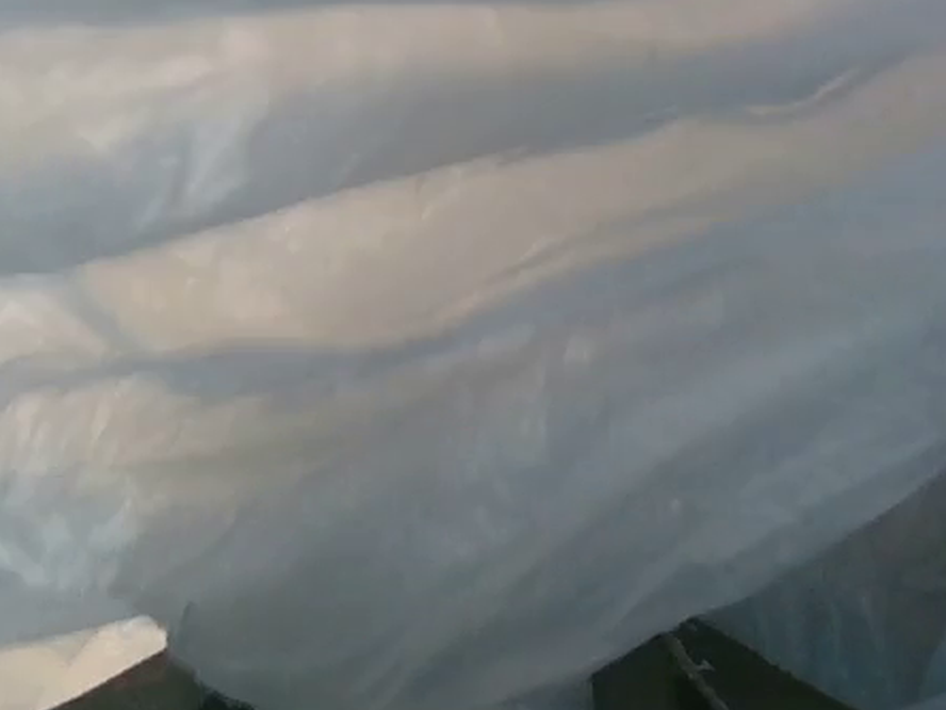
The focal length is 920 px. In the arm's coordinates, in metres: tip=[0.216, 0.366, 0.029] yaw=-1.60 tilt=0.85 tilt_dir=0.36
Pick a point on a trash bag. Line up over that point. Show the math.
Trash bag: pixel (361, 288)
Going straight down, the gripper lands at: (494, 545)
Error right in the image: about -0.025 m
Error up in the image: about 0.043 m
Image right, in the arm's axes = (cos(yaw), sin(yaw)) = (cos(-1.60), sin(-1.60)) = (-0.029, -1.000)
Image up, in the arm's axes = (-sin(yaw), cos(yaw)) = (1.000, -0.029)
Move = error right * image right + error up * image up = -0.025 * (-0.029, -1.000) + 0.043 * (1.000, -0.029) = (0.044, 0.024) m
Target = tip + move = (0.216, 0.366) + (0.044, 0.024) = (0.260, 0.390) m
Length of the move = sqrt(0.044^2 + 0.024^2) = 0.050 m
Lined up before moving (within 0.02 m)? 0.050 >= 0.02, so no
